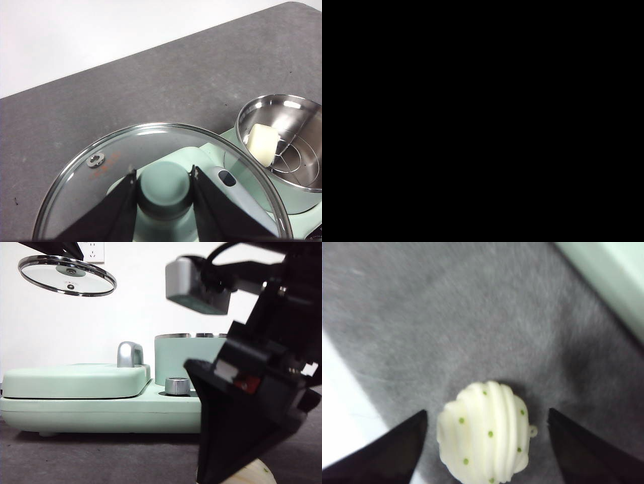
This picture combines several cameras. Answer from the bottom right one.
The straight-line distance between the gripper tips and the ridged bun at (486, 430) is 10 mm.
